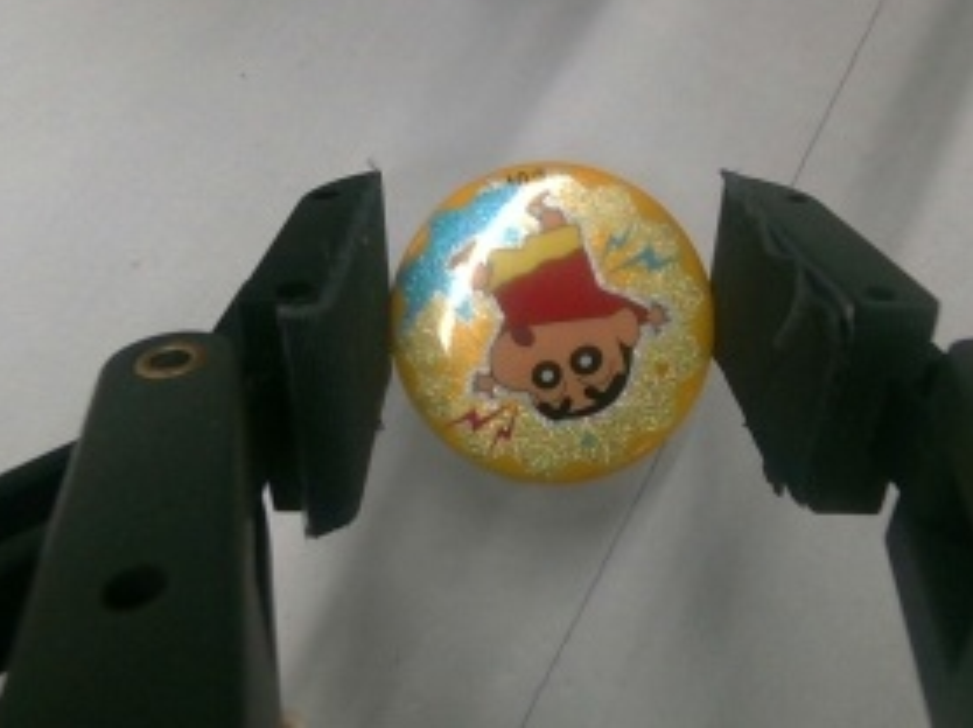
Side to side, the width of the round badge @ (547, 292) is about 4.0 centimeters.
